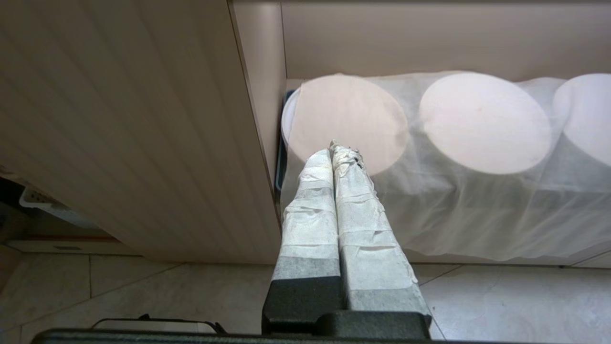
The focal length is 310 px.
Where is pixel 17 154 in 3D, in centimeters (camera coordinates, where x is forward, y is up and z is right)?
(42.7, 3.0, -41.0)

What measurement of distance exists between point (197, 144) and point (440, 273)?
823 mm

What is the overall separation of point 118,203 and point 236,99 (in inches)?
15.41

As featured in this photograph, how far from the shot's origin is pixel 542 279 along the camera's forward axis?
2.922 feet

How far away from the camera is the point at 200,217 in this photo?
61.0 cm

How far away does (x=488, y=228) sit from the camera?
0.63 m

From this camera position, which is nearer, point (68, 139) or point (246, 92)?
point (246, 92)

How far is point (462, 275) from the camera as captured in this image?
0.91m

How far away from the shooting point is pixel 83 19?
24.7cm

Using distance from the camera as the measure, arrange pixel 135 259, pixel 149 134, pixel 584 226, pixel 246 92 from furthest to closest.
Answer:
pixel 135 259 → pixel 584 226 → pixel 149 134 → pixel 246 92

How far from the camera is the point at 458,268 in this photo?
91.5 centimetres

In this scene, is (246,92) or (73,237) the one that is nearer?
(246,92)

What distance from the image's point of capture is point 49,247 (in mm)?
895

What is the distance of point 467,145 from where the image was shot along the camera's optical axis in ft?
1.81

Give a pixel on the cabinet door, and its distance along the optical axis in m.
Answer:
(134, 134), 0.377 m

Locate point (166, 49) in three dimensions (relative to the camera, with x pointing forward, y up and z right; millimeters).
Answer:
(270, 112, -125)

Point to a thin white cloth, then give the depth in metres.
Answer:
(477, 200), 0.561 metres

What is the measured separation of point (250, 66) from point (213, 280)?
76.7 centimetres

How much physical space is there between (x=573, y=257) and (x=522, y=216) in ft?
1.36
